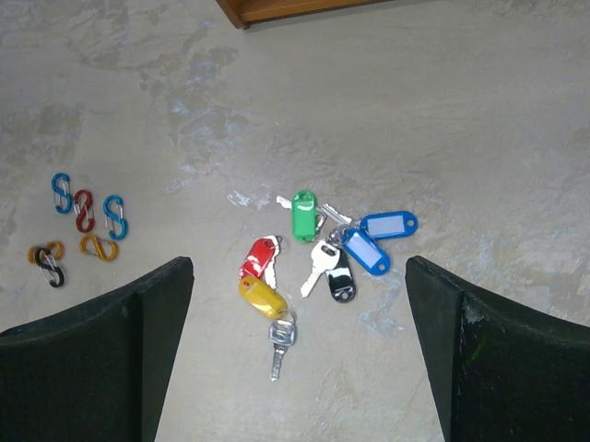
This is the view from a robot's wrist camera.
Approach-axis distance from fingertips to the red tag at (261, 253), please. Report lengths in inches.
Still 4 in.

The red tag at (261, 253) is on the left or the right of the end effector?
Confirmed: left.

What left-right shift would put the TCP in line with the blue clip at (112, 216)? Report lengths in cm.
Should be 21 cm left.

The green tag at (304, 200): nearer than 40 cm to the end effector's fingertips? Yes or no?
Yes.

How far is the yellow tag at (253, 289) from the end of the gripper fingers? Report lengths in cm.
I estimate 19 cm.

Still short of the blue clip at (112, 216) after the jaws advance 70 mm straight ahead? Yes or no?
Yes.

